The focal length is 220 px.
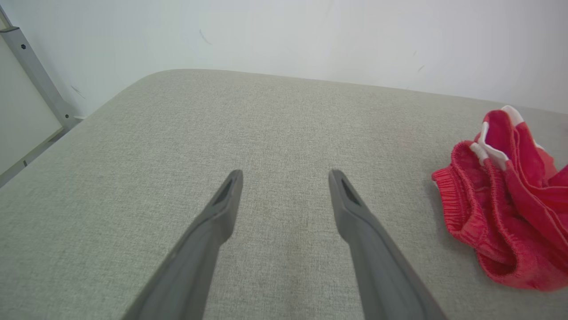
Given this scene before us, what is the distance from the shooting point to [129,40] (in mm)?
542

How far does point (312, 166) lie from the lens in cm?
22.0

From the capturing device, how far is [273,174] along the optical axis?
0.21 metres

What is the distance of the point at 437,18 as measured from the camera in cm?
47.7

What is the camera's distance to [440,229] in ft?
0.59

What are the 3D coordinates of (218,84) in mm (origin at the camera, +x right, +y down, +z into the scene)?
(-106, -115, 357)

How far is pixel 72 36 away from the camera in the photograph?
1.763 feet

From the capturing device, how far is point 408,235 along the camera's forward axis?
6.93 inches

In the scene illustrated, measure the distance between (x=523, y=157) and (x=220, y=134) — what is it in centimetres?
27.5

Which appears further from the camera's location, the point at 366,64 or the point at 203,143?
the point at 366,64

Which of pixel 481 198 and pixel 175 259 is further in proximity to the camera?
pixel 481 198

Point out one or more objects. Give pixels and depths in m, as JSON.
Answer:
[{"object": "garment", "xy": [501, 200], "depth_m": 0.154}]

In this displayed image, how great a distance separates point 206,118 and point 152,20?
1.393 feet

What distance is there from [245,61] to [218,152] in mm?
410

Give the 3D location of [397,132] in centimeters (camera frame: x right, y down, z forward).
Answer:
(14.4, -2.7, 27.1)

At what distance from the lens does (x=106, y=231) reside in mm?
167

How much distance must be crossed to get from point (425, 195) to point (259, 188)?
0.16 meters

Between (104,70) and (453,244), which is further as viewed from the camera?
(104,70)
